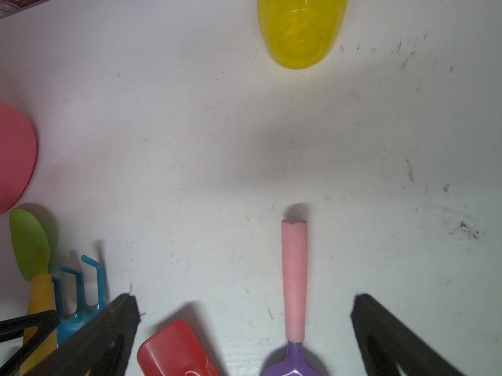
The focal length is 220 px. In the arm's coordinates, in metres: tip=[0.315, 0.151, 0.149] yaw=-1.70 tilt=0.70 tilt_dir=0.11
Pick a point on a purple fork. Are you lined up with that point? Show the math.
Purple fork: at (294, 277)
Going straight down, the gripper lands at: (271, 261)
Offset right in the picture: about 0.022 m
Offset up in the picture: about -0.010 m
Picture right, in the arm's axes = (cos(yaw), sin(yaw)) = (cos(-1.70), sin(-1.70)) = (-0.129, -0.992)
Picture up, in the arm's axes = (-sin(yaw), cos(yaw)) = (0.992, -0.129)
Move = offset right * picture right + offset up * picture up = 0.022 * (-0.129, -0.992) + (-0.010) * (0.992, -0.129) = (-0.013, -0.021) m
Target = tip + move = (0.315, 0.151) + (-0.013, -0.021) = (0.302, 0.130) m
Distance to move = sqrt((-0.013)^2 + (-0.021)^2) = 0.025 m
Lined up (within 0.02 m)? 0.025 >= 0.02, so no
